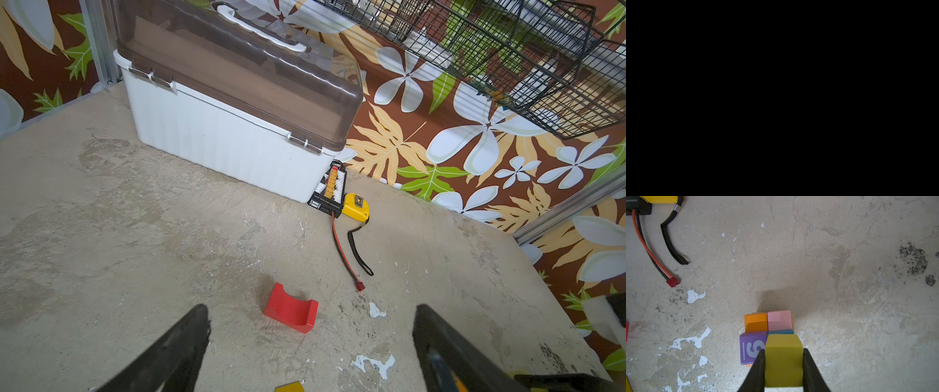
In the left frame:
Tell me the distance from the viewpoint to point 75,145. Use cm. 32.8
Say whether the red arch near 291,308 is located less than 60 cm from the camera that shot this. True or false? true
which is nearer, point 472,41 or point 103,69 point 472,41
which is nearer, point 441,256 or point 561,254 point 441,256
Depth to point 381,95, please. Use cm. 49.1
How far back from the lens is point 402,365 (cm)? 30.0
